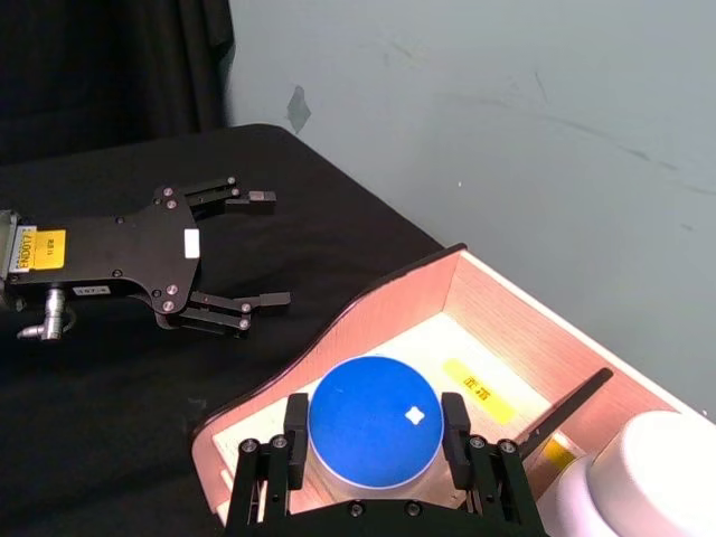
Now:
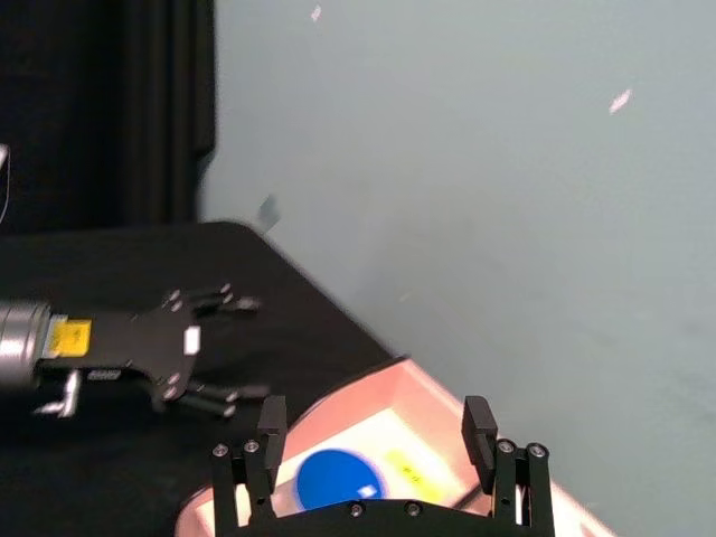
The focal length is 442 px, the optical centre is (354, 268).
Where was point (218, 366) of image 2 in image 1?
[252, 277]
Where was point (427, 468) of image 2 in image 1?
[496, 379]
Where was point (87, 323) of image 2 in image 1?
[62, 233]
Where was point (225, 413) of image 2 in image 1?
[240, 325]
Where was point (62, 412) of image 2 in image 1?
[45, 333]
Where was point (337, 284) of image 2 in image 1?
[380, 179]
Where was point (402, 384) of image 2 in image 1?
[458, 280]
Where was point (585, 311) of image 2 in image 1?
[710, 169]
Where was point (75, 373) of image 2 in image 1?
[55, 289]
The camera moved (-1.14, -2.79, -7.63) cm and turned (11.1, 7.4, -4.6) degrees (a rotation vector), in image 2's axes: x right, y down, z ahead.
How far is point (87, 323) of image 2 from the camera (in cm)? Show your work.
In image 1: (62, 233)
Lens distortion: small
Without the rotation = (62, 233) rotated by (-11.1, -7.4, 4.6) degrees = (-27, 292)
Parallax in x = -27 - 87 = -114 px
Pixels from centre = -27 - 354 = -381 px
Depth = (focal length × move right - pixels from centre × move ahead) / parallax = (442 × (-1.14) - (-381) × (-7.63)) / (-114) = (-503.88 - 2907.03) / (-114) = -3410.91 / (-114) = 29.9 cm
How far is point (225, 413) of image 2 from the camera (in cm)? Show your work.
In image 1: (240, 325)
Lens distortion: small
Without the rotation = (240, 325) rotated by (-11.1, -7.4, 4.6) degrees = (162, 407)
Parallax in x = 162 - 225 = -63 px
Pixels from centre = 162 - 354 = -192 px
Depth = (focal length × move right - pixels from centre × move ahead) / parallax = (442 × (-1.14) - (-192) × (-7.63)) / (-63) = (-503.88 - 1464.96) / (-63) = -1968.84 / (-63) = 31.3 cm
